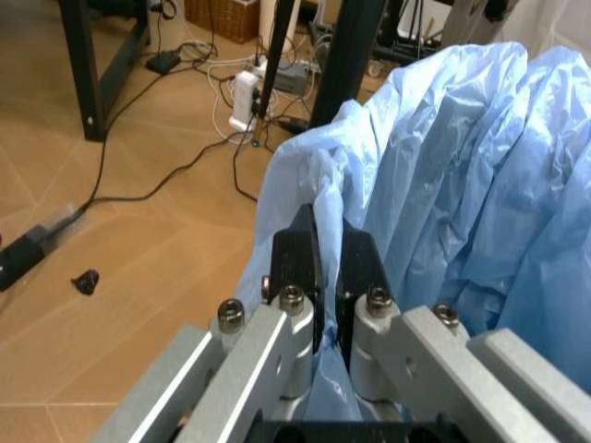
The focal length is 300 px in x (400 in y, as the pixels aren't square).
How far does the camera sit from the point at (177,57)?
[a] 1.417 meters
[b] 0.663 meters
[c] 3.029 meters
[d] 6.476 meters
a
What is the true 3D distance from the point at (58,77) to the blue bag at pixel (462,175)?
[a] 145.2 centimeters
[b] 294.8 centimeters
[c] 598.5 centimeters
a
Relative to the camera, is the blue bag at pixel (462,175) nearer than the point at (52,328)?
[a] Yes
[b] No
a
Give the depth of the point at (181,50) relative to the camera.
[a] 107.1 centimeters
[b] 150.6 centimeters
b
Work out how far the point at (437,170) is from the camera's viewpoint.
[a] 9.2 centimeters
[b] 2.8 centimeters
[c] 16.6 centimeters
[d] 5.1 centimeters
c
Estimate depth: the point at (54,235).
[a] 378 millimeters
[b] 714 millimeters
b
